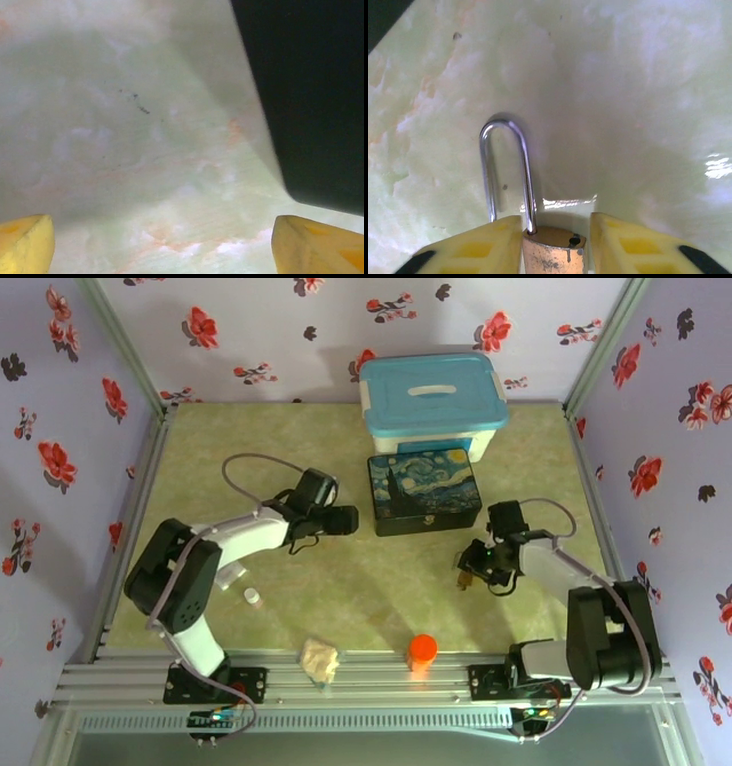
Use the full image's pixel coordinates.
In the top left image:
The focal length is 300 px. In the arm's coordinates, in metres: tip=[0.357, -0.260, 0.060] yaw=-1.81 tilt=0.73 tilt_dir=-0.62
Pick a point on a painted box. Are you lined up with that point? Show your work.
Painted box: pixel (328, 48)
Spot straight below the gripper: (132, 196)
Gap right in the picture ≈ 0.066 m
Gap up in the picture ≈ 0.059 m
Picture right, in the arm's axes = (cos(yaw), sin(yaw)) = (cos(-1.81), sin(-1.81)) = (-0.237, -0.972)
Picture up, in the arm's axes = (-sin(yaw), cos(yaw)) = (0.972, -0.237)
Move = gap right × picture right + gap up × picture up = 0.066 × (-0.237, -0.972) + 0.059 × (0.972, -0.237) = (0.042, -0.078) m
Target = tip + move = (0.357, -0.260) + (0.042, -0.078) = (0.399, -0.338) m
Distance to move = √(0.042² + (-0.078)²) = 0.089 m
Lined up (within 0.02 m)? 0.089 ≥ 0.02, so no
